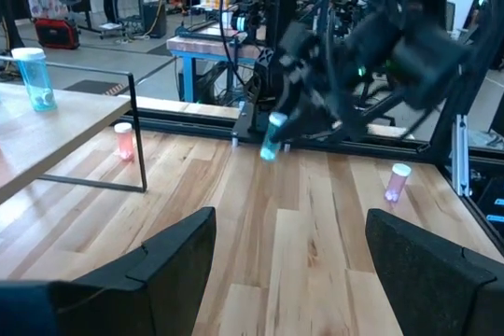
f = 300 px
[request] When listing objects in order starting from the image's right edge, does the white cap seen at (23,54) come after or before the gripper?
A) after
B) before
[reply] A
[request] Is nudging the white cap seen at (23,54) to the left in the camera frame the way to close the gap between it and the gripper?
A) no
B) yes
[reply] A
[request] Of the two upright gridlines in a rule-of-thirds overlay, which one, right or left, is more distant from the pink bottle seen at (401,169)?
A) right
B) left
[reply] B
